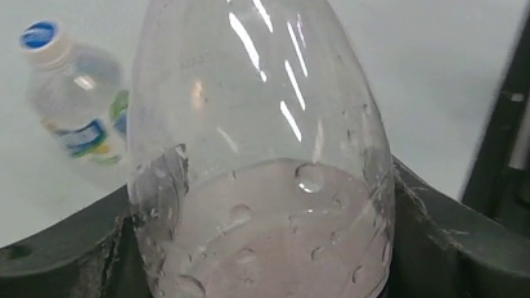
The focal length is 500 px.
(1) The white cap seen at (44, 44) stays where it is. Does the large bottle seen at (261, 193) need to be moved left or right to reach it?
Solution: left
(2) Estimate the width of the white cap seen at (44, 44): is it above 4.5 cm? True or false?
Solution: false
(3) Which is it in the photo: is the large bottle up or down from the white cap seen at (44, 44)?
Solution: down
(4) Which way does the white cap seen at (44, 44) need to move relative to the camera to reach the large bottle, farther or closer?
Solution: closer
